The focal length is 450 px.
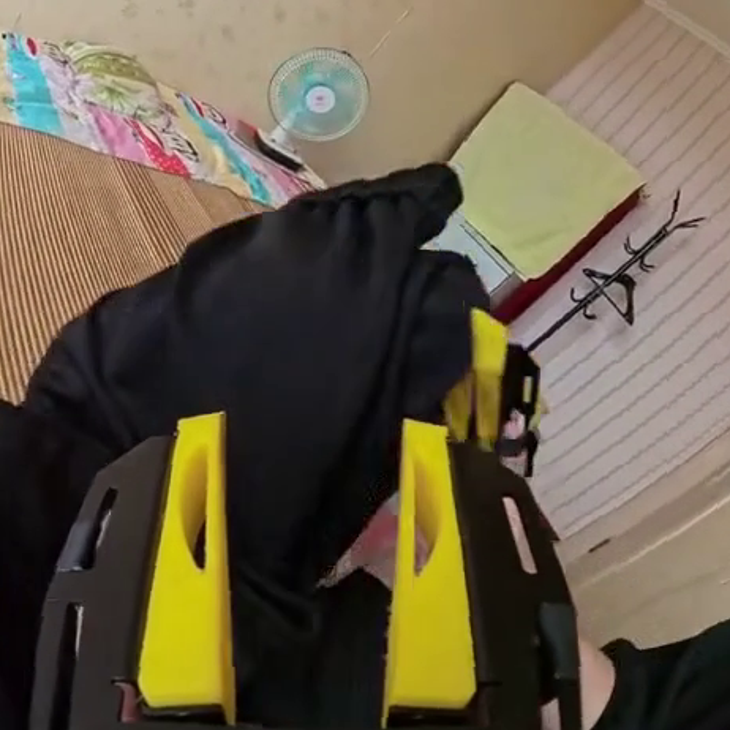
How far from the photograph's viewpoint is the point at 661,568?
4.469ft

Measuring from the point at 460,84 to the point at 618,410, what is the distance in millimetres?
2018

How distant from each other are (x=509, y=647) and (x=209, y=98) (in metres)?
1.888

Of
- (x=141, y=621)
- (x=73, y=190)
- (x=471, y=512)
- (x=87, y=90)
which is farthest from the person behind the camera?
(x=87, y=90)

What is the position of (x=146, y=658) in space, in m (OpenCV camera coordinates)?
(-0.034, 0.046, 0.055)

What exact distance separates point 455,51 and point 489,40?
230mm

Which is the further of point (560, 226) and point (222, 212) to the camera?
point (560, 226)

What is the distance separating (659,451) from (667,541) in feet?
3.039

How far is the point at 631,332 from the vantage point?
2.360 m

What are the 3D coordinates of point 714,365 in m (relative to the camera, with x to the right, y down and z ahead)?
(1.987, -0.063, 2.128)

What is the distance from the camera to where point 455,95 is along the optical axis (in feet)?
7.377

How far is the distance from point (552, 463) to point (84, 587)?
9.538ft

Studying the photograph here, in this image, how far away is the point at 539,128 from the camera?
7.504 feet

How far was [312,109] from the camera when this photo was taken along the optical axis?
59.74 inches

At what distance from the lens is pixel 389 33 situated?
171.1cm

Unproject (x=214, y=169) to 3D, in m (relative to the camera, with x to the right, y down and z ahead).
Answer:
(-0.381, -0.521, 1.082)

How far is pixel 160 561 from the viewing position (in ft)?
0.234

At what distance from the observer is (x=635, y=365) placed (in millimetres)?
2359

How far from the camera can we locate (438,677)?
0.193 ft

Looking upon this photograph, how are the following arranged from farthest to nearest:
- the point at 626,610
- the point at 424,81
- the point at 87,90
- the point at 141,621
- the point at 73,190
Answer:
1. the point at 424,81
2. the point at 626,610
3. the point at 87,90
4. the point at 73,190
5. the point at 141,621

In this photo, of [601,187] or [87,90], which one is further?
[601,187]

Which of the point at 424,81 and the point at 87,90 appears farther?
the point at 424,81

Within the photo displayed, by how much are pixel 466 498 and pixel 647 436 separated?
279.5 cm
